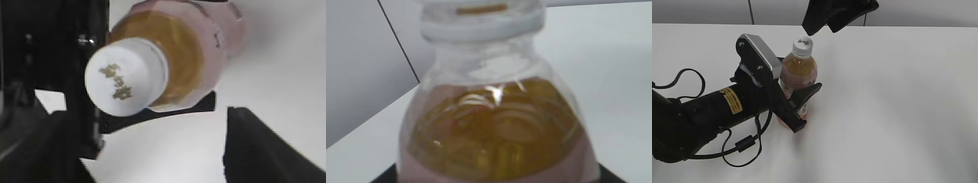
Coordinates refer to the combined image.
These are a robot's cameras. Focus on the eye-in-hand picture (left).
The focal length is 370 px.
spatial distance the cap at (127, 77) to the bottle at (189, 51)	4 cm.
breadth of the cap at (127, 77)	3 cm.
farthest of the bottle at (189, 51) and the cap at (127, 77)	The bottle.
